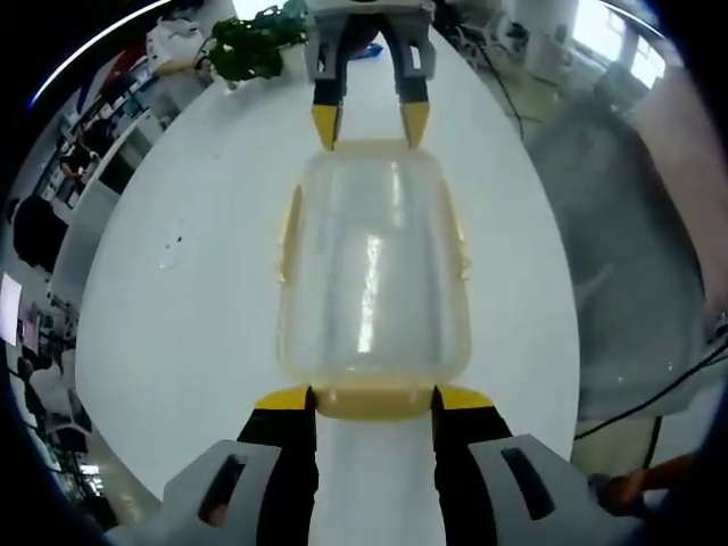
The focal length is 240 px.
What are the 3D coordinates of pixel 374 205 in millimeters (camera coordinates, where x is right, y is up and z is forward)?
(4, 69, 241)

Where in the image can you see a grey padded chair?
(620, 250)

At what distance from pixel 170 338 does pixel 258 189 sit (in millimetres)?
272

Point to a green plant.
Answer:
(253, 46)

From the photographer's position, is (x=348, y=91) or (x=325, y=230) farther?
(x=348, y=91)

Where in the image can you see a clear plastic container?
(373,273)

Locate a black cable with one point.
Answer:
[654,398]

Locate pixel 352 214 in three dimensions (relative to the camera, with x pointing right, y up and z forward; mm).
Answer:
(-19, 59, 239)

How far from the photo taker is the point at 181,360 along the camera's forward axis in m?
0.244

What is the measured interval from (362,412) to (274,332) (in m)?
0.168

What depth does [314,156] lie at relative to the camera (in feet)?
1.136

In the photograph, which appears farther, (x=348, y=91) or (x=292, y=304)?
(x=348, y=91)

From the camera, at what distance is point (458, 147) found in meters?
0.324

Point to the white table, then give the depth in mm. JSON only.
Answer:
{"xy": [193, 296], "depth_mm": 278}

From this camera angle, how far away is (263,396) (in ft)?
0.725

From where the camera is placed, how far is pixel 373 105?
1.295ft

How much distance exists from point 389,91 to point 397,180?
334 mm

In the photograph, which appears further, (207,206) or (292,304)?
(207,206)

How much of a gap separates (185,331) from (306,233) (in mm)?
231

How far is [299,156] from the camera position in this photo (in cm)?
35.2

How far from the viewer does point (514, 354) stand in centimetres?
20.9

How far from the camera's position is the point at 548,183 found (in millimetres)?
280
